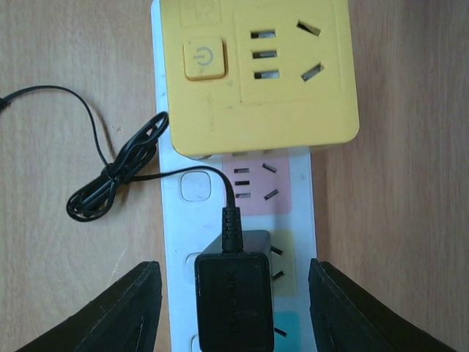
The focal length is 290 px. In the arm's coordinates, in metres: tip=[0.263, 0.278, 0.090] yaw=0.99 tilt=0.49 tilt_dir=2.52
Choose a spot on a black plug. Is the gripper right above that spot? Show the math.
Black plug: pixel (234, 301)
Spot straight below the gripper: (234, 274)
Offset right in the image ≈ 0.000 m
Offset up in the image ≈ -0.009 m
Image right, in the arm's axes = (cos(yaw), sin(yaw)) = (cos(0.99), sin(0.99)) = (0.549, 0.836)
Image up, in the arm's axes = (-sin(yaw), cos(yaw)) = (-0.836, 0.549)
Move = offset right × image right + offset up × image up = 0.000 × (0.549, 0.836) + (-0.009) × (-0.836, 0.549) = (0.008, -0.005) m
Target = tip + move = (0.263, 0.278) + (0.008, -0.005) = (0.271, 0.273) m
Length of the move = √(0.008² + (-0.005)²) = 0.009 m
Lined up (within 0.02 m)? 0.009 < 0.02, so yes
